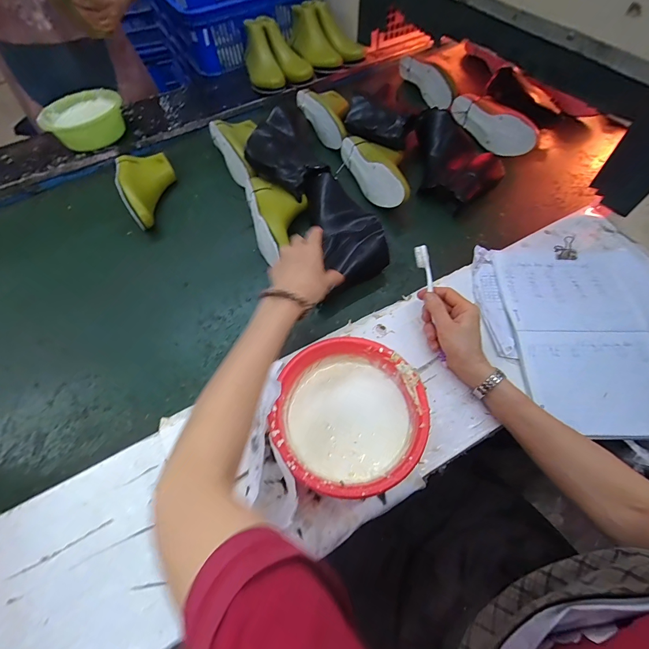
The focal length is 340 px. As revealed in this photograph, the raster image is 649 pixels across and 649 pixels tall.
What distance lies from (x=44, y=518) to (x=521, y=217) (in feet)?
3.074

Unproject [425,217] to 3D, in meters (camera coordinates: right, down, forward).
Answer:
(0.211, -0.223, 0.708)

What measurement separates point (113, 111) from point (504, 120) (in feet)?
3.141

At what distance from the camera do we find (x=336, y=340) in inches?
18.21

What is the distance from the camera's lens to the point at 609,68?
55.0cm

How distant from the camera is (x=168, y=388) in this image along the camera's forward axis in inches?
21.92

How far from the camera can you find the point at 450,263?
65.1cm

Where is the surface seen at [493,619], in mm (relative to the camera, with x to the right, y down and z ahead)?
(155, 269, 309)

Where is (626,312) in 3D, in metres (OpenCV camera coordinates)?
(0.482, -0.019, 0.539)

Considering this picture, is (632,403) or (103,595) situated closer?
(103,595)

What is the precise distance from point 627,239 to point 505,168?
11.04 inches

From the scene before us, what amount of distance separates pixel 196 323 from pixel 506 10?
33.05 inches

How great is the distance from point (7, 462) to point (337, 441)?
0.503 meters

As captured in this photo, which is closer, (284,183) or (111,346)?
(111,346)

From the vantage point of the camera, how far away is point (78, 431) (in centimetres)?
52.8

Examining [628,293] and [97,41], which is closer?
[628,293]

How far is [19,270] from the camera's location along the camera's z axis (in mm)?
714

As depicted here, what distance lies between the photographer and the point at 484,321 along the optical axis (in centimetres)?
53.9

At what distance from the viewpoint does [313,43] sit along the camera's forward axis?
1014mm

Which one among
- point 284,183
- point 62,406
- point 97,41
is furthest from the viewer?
point 97,41

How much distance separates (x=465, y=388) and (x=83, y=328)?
0.676 metres

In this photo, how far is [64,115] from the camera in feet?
2.845

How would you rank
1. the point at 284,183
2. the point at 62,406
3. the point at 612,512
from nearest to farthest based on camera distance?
the point at 612,512
the point at 62,406
the point at 284,183
